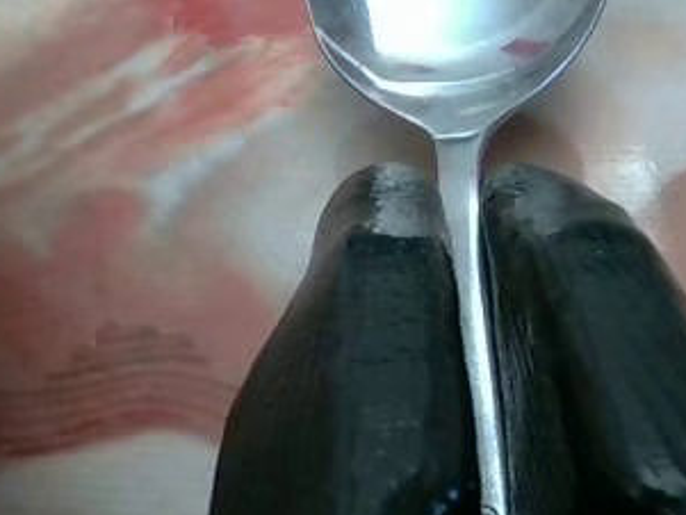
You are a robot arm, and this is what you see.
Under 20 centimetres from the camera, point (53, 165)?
yes

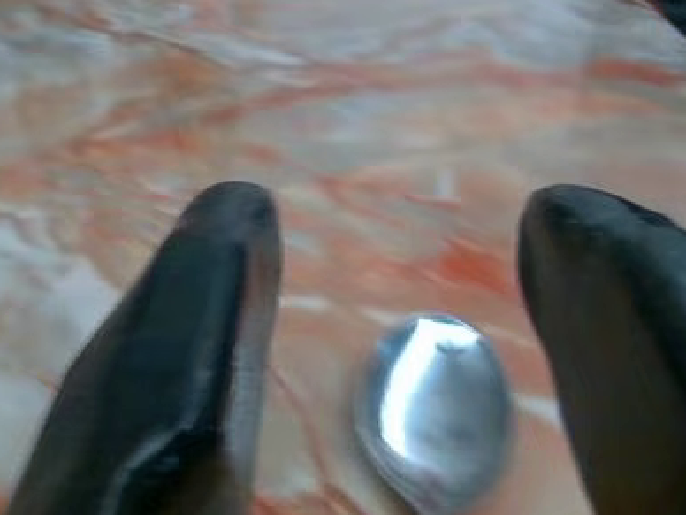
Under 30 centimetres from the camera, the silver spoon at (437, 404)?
yes

